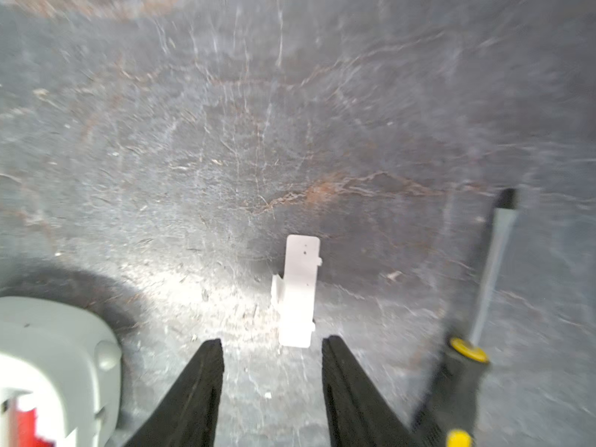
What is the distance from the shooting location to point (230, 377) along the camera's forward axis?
0.482 ft

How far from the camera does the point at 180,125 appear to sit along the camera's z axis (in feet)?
0.403

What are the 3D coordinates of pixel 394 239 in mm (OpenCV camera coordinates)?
(50, 7, 138)

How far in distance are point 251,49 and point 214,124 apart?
38 mm

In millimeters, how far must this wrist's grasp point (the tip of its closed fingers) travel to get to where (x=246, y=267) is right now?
52

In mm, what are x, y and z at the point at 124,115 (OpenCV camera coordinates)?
(-91, -53, 120)

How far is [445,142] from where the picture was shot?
13.1 centimetres

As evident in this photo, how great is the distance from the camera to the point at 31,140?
12.0 centimetres

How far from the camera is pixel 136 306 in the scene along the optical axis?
13.7 cm

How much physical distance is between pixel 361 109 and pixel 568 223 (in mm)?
117

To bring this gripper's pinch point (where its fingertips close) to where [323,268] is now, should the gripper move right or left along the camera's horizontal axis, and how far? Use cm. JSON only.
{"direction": "right", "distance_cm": 2.3}

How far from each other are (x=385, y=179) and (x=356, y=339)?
0.083 m

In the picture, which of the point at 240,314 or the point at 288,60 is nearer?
the point at 288,60

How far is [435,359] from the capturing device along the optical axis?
150mm

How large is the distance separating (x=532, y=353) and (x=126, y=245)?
23.0cm

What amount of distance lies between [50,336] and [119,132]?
0.329 feet

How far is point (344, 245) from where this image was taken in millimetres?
137

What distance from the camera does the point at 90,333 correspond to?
0.124 metres

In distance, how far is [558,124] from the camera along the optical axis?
13.3 centimetres

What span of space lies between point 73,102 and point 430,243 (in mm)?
200

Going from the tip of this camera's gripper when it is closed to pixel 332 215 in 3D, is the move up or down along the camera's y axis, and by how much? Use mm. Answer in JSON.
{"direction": "up", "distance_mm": 52}

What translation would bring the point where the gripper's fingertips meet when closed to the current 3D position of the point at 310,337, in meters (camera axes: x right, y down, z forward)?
(0.016, 0.012, 0.049)

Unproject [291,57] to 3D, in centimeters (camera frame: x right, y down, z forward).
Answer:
(-0.4, -7.6, 12.1)

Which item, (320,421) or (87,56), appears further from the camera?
(320,421)

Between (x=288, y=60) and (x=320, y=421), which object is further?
(x=320, y=421)
